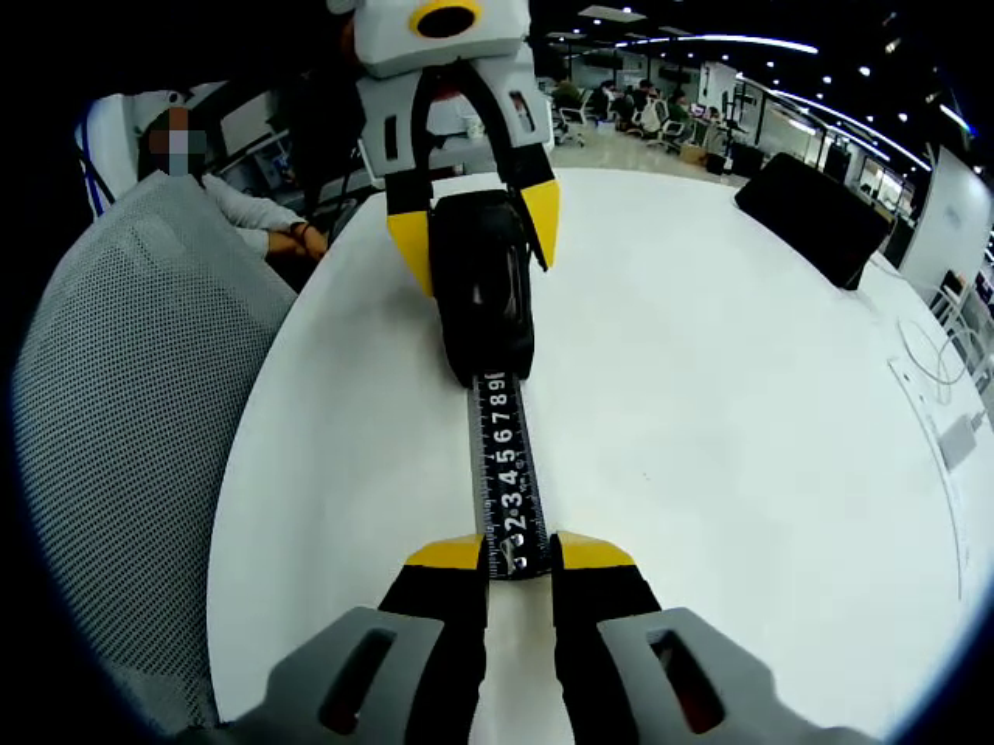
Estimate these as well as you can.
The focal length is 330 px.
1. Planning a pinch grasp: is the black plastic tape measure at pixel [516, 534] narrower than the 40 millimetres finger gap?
yes
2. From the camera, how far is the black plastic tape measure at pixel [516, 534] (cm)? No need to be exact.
About 12 centimetres from the camera.
